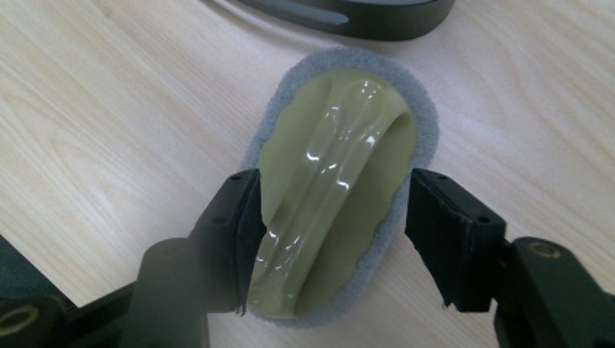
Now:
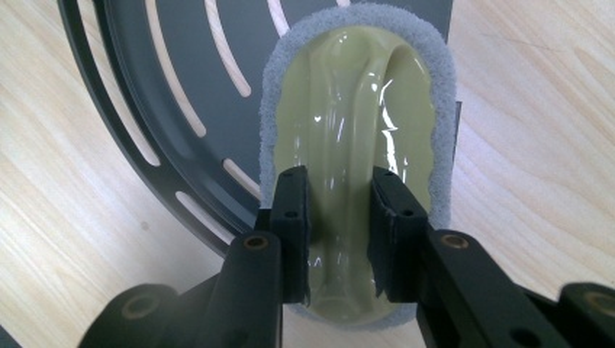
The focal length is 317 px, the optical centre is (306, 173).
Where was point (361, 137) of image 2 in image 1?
moved
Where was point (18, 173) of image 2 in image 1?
out of view
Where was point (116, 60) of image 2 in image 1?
out of view
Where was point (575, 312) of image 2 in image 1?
on the gripper
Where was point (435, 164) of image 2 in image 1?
moved
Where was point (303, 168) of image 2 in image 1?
moved
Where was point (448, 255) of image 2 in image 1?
on the gripper
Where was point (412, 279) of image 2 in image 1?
on the gripper
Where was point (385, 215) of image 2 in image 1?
on the gripper
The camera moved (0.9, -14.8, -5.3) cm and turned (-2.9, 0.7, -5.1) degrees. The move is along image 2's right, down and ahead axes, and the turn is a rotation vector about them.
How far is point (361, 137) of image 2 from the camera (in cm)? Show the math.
In image 1: it moved, so can't triangulate
Depth ≈ 9.6 cm
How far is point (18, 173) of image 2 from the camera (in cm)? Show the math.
In image 1: out of view, so can't triangulate
Depth ≈ 23.2 cm
